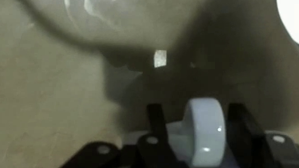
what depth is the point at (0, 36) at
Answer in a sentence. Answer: The range from the camera to the point at (0, 36) is 6.9 in.
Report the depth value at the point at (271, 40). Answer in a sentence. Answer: Looking through the camera, the point at (271, 40) is about 7.3 in away.
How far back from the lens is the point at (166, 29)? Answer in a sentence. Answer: Looking through the camera, the point at (166, 29) is about 7.1 in away.
